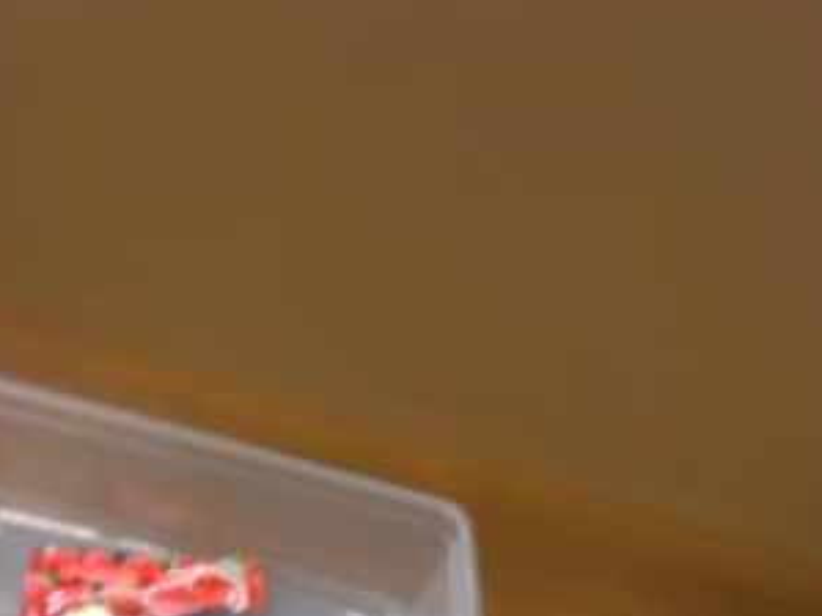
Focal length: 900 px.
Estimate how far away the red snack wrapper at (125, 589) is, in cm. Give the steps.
Physical size ≈ 13.4 cm
Edges: (26, 589), (265, 589)
Size in pixels = 265 − 26 = 239 px
Depth = focal length × physical size / size in pixels = 900 × 13.4 / 239 = 50.5 cm
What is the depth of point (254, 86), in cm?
56.5
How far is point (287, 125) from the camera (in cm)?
58.0
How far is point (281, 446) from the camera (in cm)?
68.3
